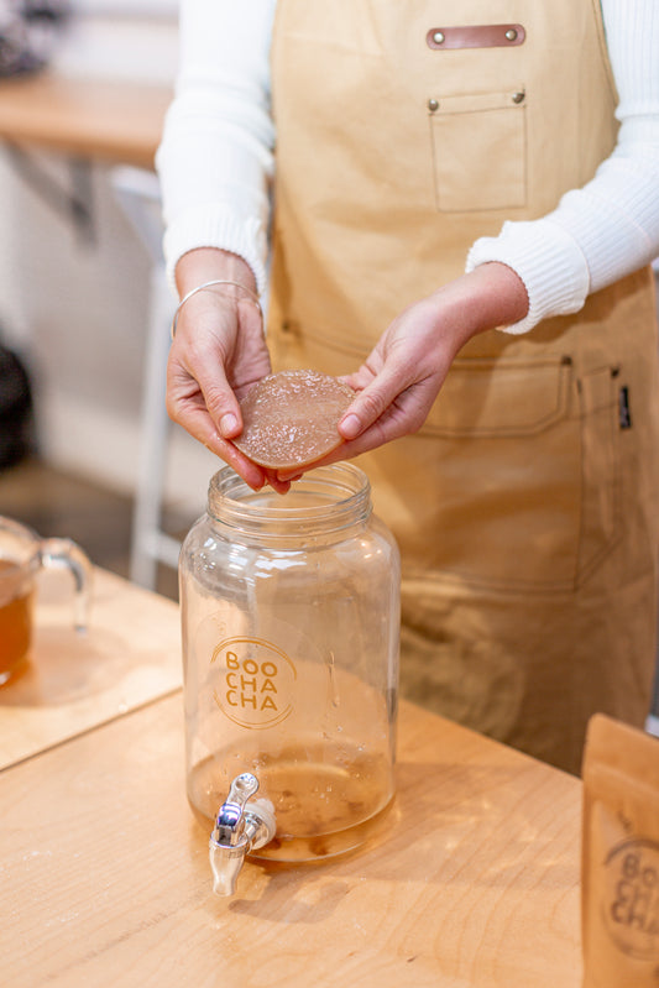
[INFO] the glass pitcher width, estimated: 14cm
[INFO] longest extent of the glass pitcher: 24cm
[INFO] the thin gold bracelet real width: 6cm
